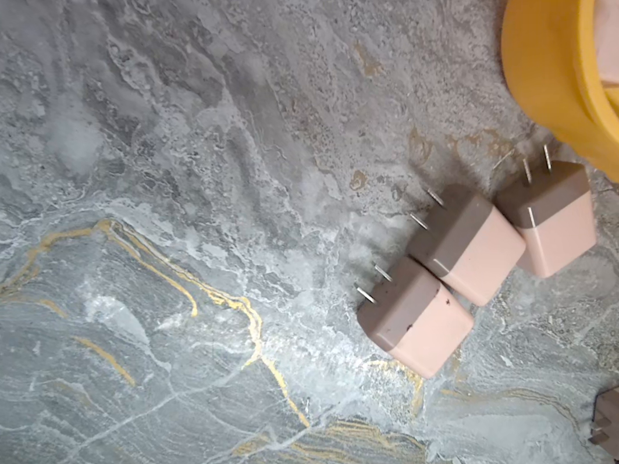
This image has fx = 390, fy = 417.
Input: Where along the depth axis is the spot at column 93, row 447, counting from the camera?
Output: About 0.192 m from the camera.
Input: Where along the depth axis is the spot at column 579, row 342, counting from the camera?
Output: About 0.228 m from the camera.
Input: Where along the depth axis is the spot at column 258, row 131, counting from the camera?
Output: About 0.176 m from the camera.
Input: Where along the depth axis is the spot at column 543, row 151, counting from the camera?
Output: About 0.197 m from the camera.
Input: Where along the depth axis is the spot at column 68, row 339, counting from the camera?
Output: About 0.181 m from the camera.
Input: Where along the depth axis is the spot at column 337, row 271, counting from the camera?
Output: About 0.193 m from the camera.
